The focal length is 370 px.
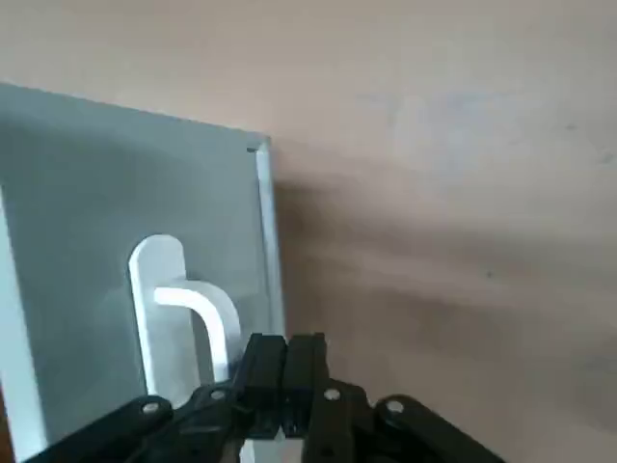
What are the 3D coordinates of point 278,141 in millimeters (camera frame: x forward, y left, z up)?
(397, 35, 100)

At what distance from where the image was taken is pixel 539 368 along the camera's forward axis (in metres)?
0.346

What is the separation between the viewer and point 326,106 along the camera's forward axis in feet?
1.225

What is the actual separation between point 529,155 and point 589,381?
211 mm

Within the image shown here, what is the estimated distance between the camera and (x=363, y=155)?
1.210ft

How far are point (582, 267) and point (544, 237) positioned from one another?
0.131 ft

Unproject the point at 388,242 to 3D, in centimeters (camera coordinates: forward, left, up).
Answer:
(37.5, -7.8, -0.7)

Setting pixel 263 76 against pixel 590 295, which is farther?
pixel 263 76

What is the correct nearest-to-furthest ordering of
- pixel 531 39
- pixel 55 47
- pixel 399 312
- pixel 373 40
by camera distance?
pixel 531 39, pixel 373 40, pixel 399 312, pixel 55 47

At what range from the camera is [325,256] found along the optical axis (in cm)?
40.0

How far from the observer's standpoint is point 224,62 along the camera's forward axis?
403 mm

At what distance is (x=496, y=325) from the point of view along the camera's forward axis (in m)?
0.353

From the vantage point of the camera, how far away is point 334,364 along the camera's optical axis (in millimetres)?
418

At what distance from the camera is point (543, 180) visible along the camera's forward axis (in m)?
0.320

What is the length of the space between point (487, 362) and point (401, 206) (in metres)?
0.173

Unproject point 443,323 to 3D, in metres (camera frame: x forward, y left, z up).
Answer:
(0.369, -0.132, -0.087)

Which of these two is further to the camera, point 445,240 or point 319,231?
point 319,231

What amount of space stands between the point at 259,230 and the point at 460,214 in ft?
0.649

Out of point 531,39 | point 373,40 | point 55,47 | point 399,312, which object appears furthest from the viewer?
point 55,47

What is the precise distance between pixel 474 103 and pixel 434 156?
0.056 meters

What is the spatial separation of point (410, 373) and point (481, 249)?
0.149 m

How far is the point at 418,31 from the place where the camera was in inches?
13.15

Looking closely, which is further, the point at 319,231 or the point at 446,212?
the point at 319,231
